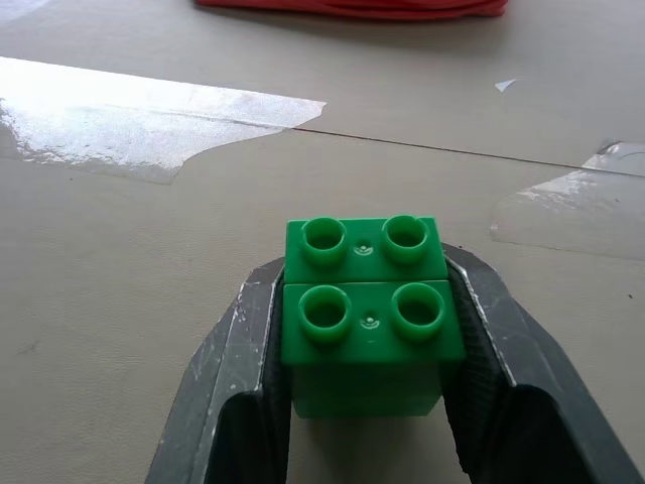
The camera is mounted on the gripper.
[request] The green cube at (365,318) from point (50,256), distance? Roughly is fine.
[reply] Approx. 10 centimeters.
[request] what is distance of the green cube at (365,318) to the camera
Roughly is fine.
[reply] Approx. 7 centimeters.
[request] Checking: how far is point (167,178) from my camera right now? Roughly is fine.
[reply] Approx. 14 centimeters.
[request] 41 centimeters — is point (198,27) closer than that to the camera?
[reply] Yes.
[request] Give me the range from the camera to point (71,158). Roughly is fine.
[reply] Approx. 14 centimeters.
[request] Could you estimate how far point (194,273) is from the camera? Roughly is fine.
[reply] Approx. 11 centimeters.
